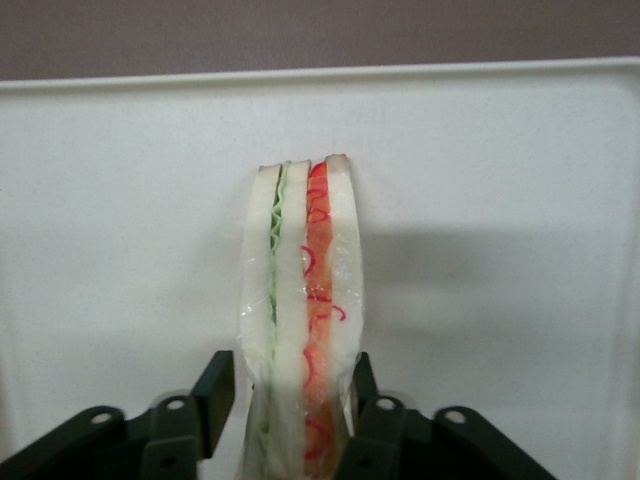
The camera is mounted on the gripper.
1. gap between jaw tips and the sandwich at (x=300, y=290)? No need to be exact.
37 mm
